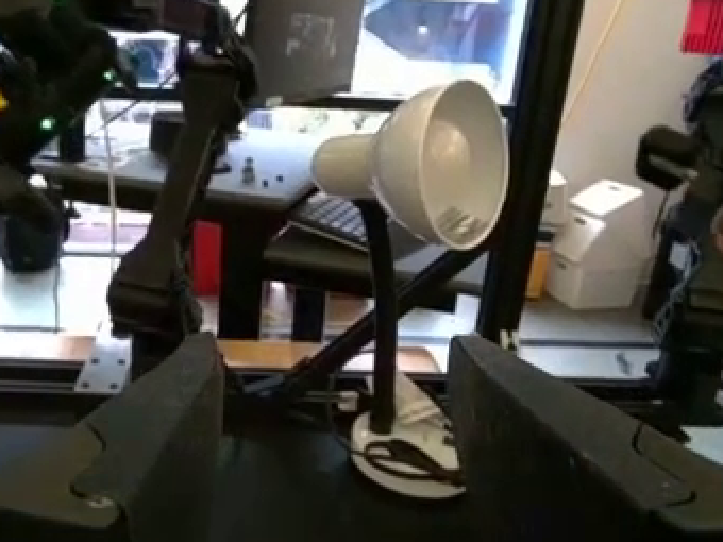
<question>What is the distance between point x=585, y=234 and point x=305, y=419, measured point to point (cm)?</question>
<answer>roughly 279.1 centimetres</answer>
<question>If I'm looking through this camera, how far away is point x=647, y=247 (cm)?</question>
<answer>roughly 339.4 centimetres</answer>
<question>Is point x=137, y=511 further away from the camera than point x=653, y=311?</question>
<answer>no</answer>
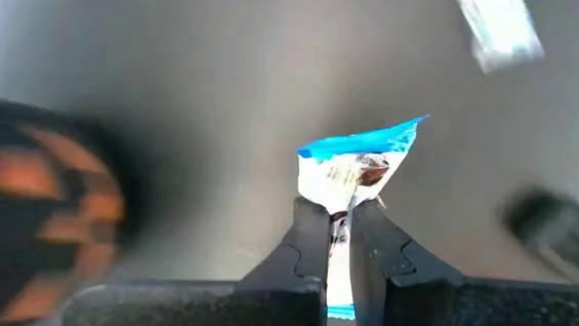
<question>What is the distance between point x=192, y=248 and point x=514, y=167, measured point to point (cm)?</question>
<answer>roughly 22.7 centimetres</answer>
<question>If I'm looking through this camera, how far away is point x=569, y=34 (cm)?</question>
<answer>roughly 19.8 centimetres</answer>
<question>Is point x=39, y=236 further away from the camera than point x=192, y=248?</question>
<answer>no</answer>
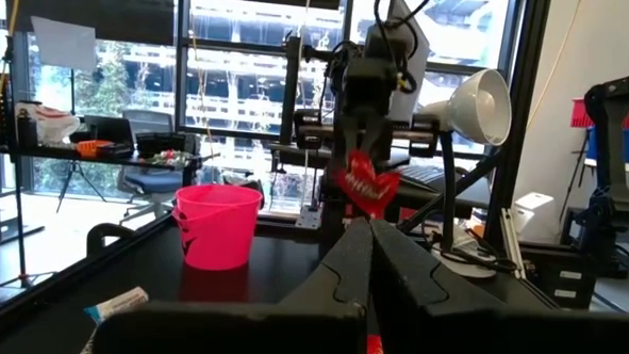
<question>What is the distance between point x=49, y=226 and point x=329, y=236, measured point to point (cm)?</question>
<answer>roughly 302.0 centimetres</answer>
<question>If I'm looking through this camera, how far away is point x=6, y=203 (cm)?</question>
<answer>roughly 255.8 centimetres</answer>
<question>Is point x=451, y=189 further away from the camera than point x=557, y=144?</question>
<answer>no</answer>
